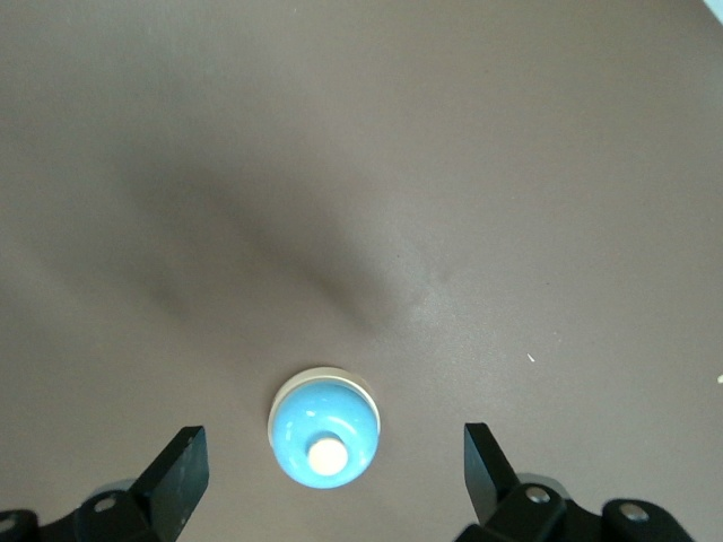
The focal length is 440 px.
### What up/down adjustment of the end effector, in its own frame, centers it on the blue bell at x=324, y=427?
down 2.5 centimetres

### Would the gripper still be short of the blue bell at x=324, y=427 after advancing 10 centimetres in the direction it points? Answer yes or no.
no

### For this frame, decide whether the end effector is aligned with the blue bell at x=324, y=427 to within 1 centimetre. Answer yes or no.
no

